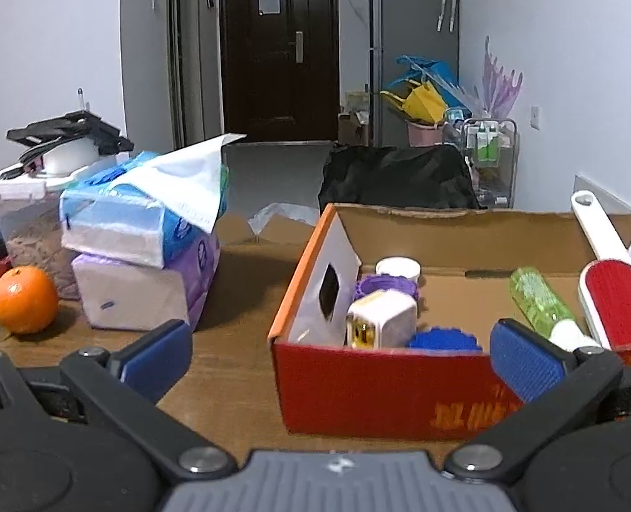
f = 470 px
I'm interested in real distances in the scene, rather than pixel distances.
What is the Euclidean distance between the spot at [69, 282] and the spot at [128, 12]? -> I get 8.2 feet.
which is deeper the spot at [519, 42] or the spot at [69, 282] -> That would be the spot at [519, 42].
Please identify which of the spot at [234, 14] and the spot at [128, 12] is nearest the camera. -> the spot at [128, 12]
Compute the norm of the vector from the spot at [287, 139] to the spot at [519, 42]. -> Best guess: 10.3 feet.
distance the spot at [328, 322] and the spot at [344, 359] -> Best guess: 0.3 feet.
